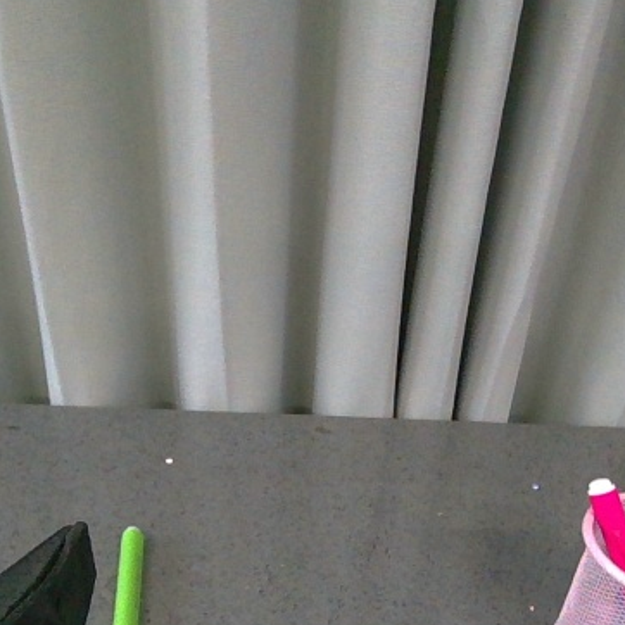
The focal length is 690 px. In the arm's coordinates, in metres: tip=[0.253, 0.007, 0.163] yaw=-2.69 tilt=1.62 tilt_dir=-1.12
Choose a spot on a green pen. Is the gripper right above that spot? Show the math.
Green pen: at (126, 598)
Spot straight below the gripper: below the image
Gap right in the image ~ -0.114 m
Gap up in the image ~ 0.256 m
Image right, in the arm's axes = (cos(yaw), sin(yaw)) = (cos(-2.69), sin(-2.69)) = (-0.900, -0.436)
Image up, in the arm's axes = (-sin(yaw), cos(yaw)) = (0.436, -0.900)
Move = gap right * image right + gap up * image up = -0.114 * (-0.900, -0.436) + 0.256 * (0.436, -0.900) = (0.214, -0.181) m
Target = tip + move = (0.253, 0.007) + (0.214, -0.181) = (0.467, -0.174) m
Distance to move = sqrt(0.214**2 + (-0.181)**2) = 0.280 m
Lined up (within 0.02 m)? 0.280 >= 0.02, so no
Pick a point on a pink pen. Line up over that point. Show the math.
Pink pen: at (610, 518)
Spot straight below the gripper: below the image
Gap right in the image ~ 0.161 m
Gap up in the image ~ 0.218 m
Image right, in the arm's axes = (cos(yaw), sin(yaw)) = (cos(-2.69), sin(-2.69)) = (-0.900, -0.436)
Image up, in the arm's axes = (-sin(yaw), cos(yaw)) = (0.436, -0.900)
Move = gap right * image right + gap up * image up = 0.161 * (-0.900, -0.436) + 0.218 * (0.436, -0.900) = (-0.050, -0.266) m
Target = tip + move = (0.253, 0.007) + (-0.050, -0.266) = (0.203, -0.259) m
Distance to move = sqrt((-0.050)**2 + (-0.266)**2) = 0.271 m
Lined up before moving (within 0.02 m)? 0.271 >= 0.02, so no
